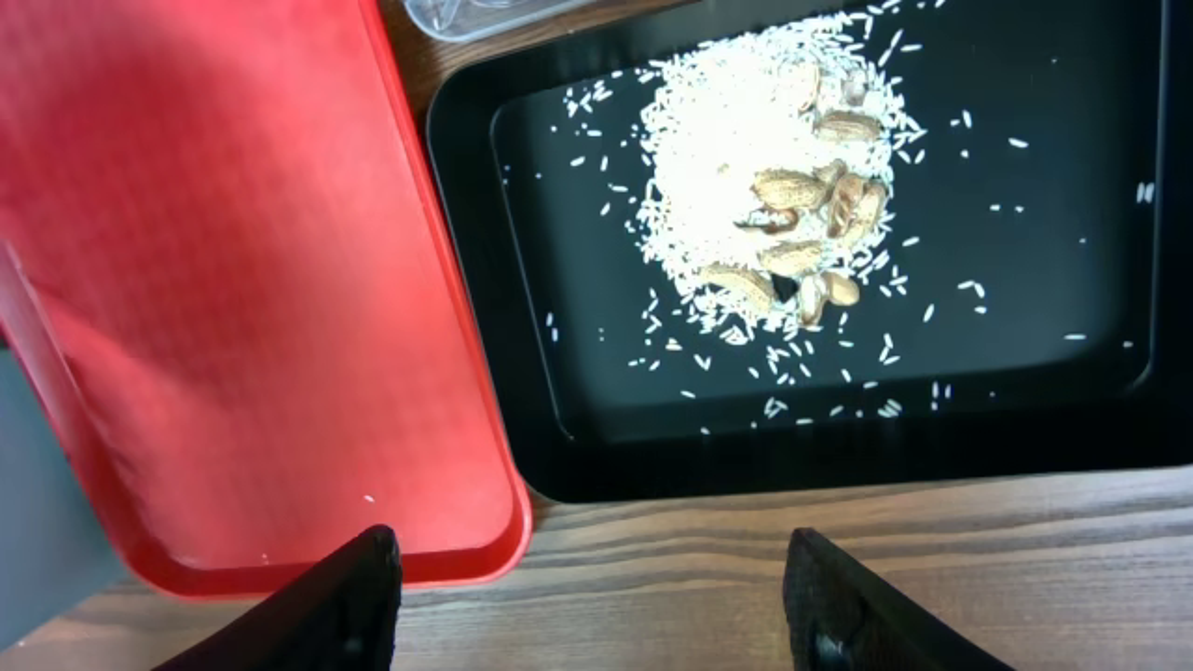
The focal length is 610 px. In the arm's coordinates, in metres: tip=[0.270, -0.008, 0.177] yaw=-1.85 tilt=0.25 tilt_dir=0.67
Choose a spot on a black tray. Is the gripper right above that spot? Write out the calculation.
Black tray: at (1078, 412)
Going straight down, the gripper lands at: (676, 297)
Offset right in the image ~ 0.164 m
Offset up in the image ~ -0.038 m
Image right, in the arm's axes = (cos(yaw), sin(yaw)) = (cos(-1.85), sin(-1.85)) = (-0.276, -0.961)
Image up, in the arm's axes = (-sin(yaw), cos(yaw)) = (0.961, -0.276)
Move = offset right * image right + offset up * image up = 0.164 * (-0.276, -0.961) + (-0.038) * (0.961, -0.276) = (-0.082, -0.147) m
Target = tip + move = (0.270, -0.008) + (-0.082, -0.147) = (0.188, -0.155) m
Length of the move = sqrt((-0.082)**2 + (-0.147)**2) = 0.168 m
Lined up (within 0.02 m)? 0.168 >= 0.02, so no
